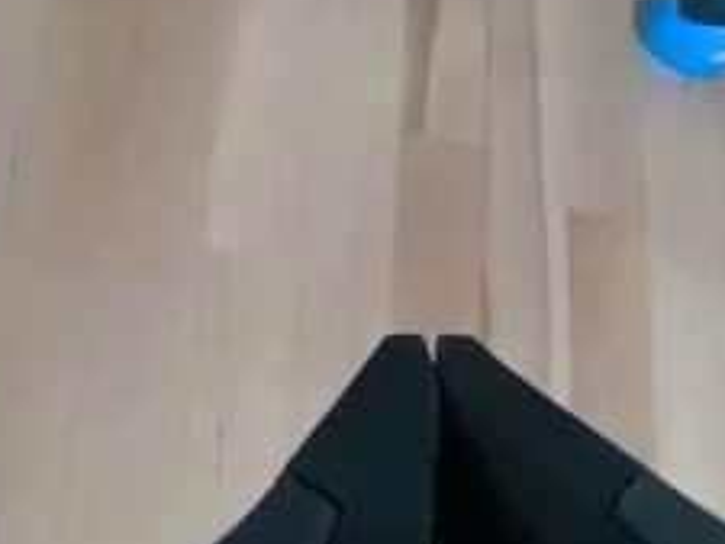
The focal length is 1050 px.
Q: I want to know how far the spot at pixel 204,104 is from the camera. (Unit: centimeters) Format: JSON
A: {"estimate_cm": 51.7}
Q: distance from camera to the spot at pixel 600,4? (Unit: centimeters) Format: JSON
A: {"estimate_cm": 61.5}
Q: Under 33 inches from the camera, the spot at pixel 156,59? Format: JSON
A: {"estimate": true}
